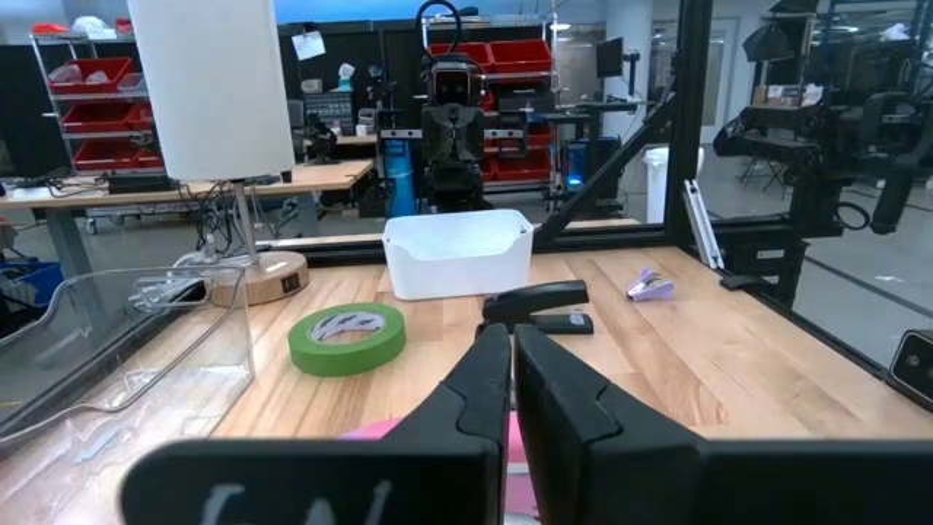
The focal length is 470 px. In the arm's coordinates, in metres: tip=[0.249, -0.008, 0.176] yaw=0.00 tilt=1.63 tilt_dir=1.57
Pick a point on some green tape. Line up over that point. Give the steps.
Green tape: at (318, 358)
Where the gripper would land: below the picture
Gap right in the picture: about -0.163 m
Gap up in the picture: about 0.307 m
Picture right, in the arm's axes = (cos(yaw), sin(yaw)) = (cos(0.00), sin(0.00)) = (1.000, 0.000)
Picture up, in the arm's axes = (-sin(yaw), cos(yaw)) = (0.000, 1.000)
Move = gap right * picture right + gap up * picture up = -0.163 * (1.000, 0.000) + 0.307 * (0.000, 1.000) = (-0.163, 0.307) m
Goal = tip + move = (0.249, -0.008) + (-0.163, 0.307) = (0.086, 0.299) m
Length of the move = sqrt((-0.163)^2 + 0.307^2) = 0.348 m
Already lined up (within 0.02 m)? 0.348 >= 0.02, so no
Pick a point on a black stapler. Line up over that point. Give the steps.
Black stapler: at (510, 308)
Where the gripper would land: below the picture
Gap right in the picture: about 0.027 m
Gap up in the picture: about 0.388 m
Picture right, in the arm's axes = (cos(yaw), sin(yaw)) = (cos(0.00), sin(0.00)) = (1.000, 0.000)
Picture up, in the arm's axes = (-sin(yaw), cos(yaw)) = (0.000, 1.000)
Move = gap right * picture right + gap up * picture up = 0.027 * (1.000, 0.000) + 0.388 * (0.000, 1.000) = (0.027, 0.388) m
Goal = tip + move = (0.249, -0.008) + (0.027, 0.388) = (0.276, 0.380) m
Length of the move = sqrt(0.027^2 + 0.388^2) = 0.389 m
Already lined up (within 0.02 m)? 0.389 >= 0.02, so no
